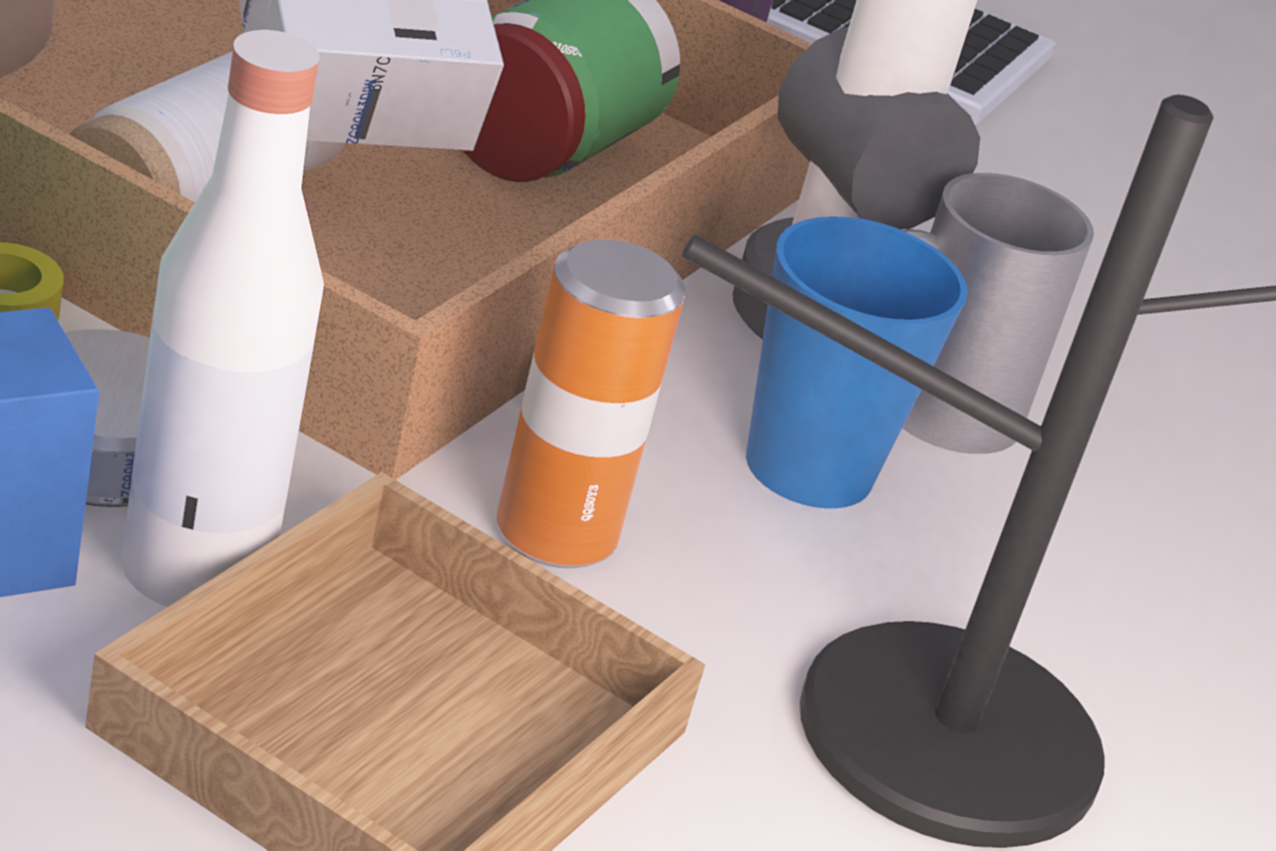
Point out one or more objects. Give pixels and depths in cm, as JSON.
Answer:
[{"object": "cup", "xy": [825, 387], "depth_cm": 110.9}, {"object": "can", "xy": [588, 402], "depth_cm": 102.4}]

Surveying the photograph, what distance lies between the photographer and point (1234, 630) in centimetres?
114.5

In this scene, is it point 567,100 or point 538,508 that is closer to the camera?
point 538,508

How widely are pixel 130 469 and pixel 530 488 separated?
16.1 centimetres

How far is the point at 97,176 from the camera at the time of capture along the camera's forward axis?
1.117 meters

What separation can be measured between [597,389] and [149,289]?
9.06 inches

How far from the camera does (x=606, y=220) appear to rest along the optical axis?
1.170m

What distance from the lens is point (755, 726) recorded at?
3.343 ft

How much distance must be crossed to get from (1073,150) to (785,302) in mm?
627

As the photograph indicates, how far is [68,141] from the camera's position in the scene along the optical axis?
112.4 centimetres

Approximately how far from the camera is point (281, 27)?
46.31 inches

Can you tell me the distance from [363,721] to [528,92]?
16.79 inches

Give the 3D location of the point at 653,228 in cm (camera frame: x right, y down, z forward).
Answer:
(0.7, -9.3, 122.4)

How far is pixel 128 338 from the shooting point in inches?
42.61

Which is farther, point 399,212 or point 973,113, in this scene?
point 973,113

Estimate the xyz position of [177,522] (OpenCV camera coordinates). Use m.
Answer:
(-0.175, 0.037, 0.978)

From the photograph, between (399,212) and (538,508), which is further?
(399,212)

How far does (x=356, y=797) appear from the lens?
933mm
